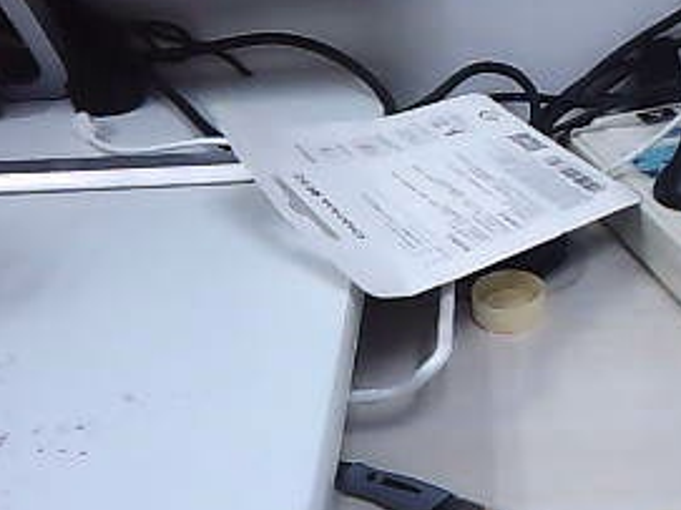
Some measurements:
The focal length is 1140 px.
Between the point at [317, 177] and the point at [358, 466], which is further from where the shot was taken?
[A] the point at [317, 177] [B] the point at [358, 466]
[A]
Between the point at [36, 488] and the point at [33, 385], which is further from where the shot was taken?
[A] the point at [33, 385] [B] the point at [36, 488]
[A]
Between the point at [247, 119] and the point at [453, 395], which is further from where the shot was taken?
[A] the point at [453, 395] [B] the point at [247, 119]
[B]
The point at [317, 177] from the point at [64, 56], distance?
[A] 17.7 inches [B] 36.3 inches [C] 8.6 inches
[C]
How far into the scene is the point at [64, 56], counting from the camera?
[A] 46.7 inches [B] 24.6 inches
[B]
